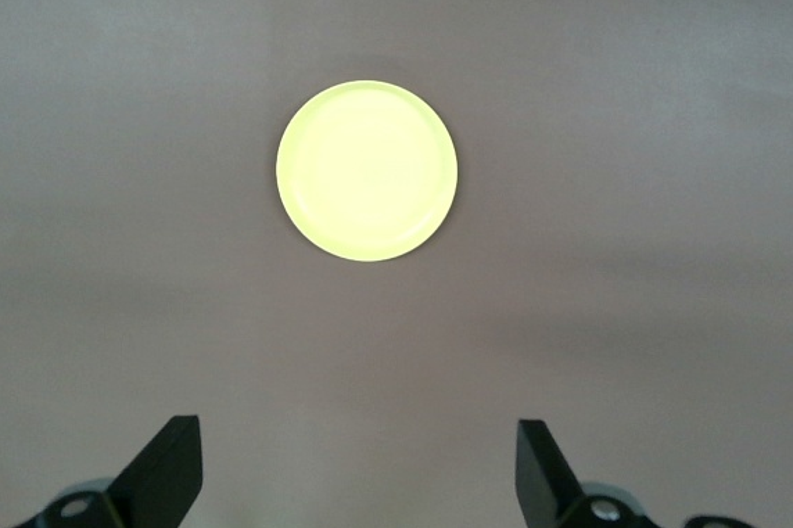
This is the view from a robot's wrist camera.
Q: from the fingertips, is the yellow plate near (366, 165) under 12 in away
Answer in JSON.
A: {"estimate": false}
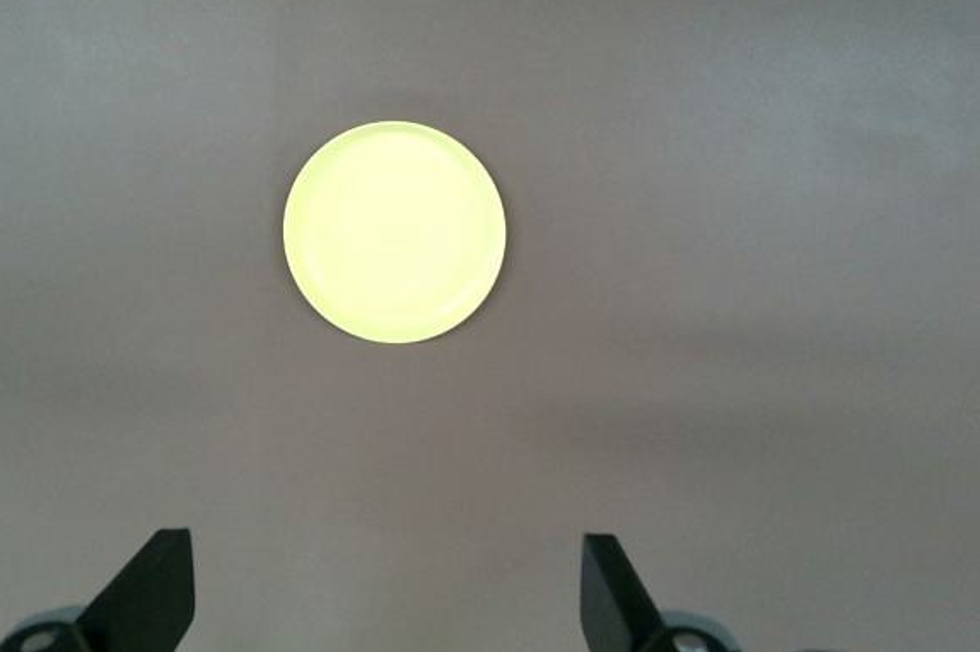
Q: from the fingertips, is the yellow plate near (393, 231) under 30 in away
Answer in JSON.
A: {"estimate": true}
